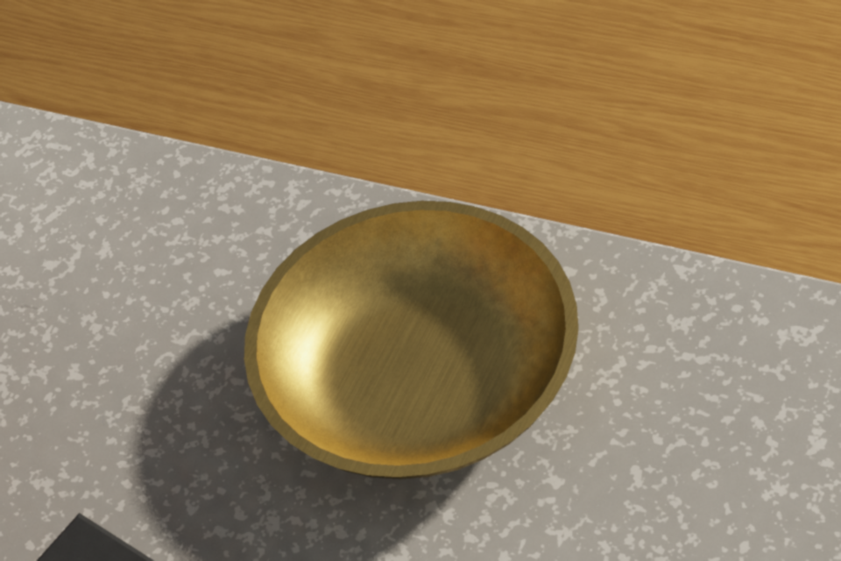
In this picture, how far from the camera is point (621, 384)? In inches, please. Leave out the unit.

19.6

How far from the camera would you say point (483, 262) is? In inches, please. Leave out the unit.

20.2

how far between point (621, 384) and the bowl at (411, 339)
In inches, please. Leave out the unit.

2.0

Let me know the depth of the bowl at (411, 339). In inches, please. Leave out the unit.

20.0

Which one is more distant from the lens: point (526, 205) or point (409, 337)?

point (526, 205)

